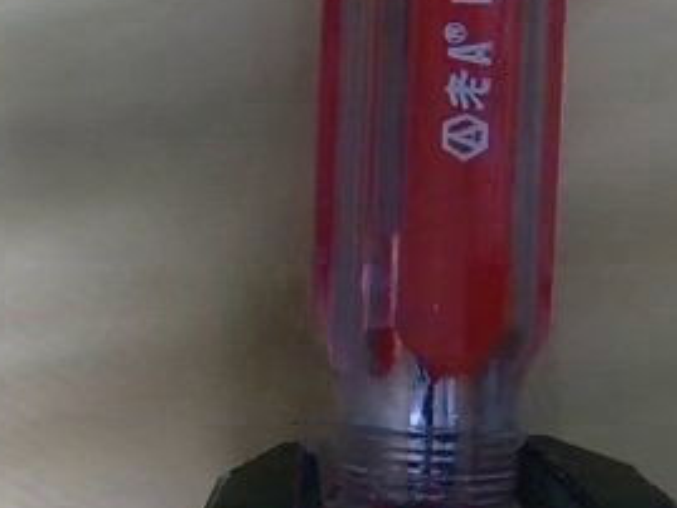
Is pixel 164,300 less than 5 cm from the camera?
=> nope
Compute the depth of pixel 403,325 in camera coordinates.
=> 8.7 cm
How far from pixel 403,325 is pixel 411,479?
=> 1.4 cm
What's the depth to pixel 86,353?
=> 9.8 cm
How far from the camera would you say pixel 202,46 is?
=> 10.0 cm
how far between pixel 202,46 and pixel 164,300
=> 2.5 cm
